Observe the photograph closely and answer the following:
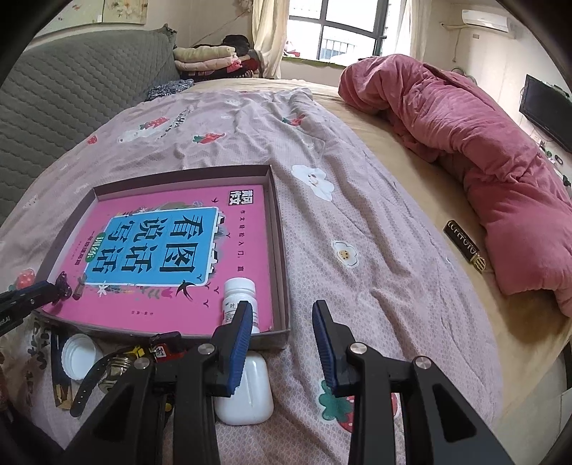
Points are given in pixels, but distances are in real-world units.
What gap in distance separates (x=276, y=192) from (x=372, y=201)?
137 millimetres

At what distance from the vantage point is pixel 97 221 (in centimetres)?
23.5

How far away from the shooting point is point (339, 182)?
33.5cm

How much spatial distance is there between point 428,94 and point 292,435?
76.0 centimetres

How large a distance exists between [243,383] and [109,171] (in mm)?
468

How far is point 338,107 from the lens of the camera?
0.755 m

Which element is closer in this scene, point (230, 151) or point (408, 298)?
point (408, 298)

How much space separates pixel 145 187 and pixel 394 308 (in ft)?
1.173

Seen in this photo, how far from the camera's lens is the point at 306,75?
6.738ft

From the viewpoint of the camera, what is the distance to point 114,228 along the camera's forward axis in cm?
22.9

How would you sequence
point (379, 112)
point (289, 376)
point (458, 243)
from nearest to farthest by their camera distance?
1. point (289, 376)
2. point (458, 243)
3. point (379, 112)

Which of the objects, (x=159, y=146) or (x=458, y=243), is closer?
(x=458, y=243)

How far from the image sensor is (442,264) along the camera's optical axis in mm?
232

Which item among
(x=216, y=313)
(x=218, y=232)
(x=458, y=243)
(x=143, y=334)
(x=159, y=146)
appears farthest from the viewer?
(x=159, y=146)

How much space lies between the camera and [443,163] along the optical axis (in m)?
0.466

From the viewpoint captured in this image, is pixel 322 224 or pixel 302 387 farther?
pixel 322 224

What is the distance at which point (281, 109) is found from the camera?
0.587 meters

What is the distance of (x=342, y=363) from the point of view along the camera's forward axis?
73 mm

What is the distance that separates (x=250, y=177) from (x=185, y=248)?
0.137m

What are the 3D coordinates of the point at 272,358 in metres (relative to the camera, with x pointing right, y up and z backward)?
(-0.009, -0.085, -0.159)

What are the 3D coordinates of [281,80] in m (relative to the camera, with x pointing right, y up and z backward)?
(-0.022, 1.227, -1.233)

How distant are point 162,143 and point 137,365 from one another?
0.492 m

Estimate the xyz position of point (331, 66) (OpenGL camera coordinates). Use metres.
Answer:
(0.593, 2.294, -1.967)
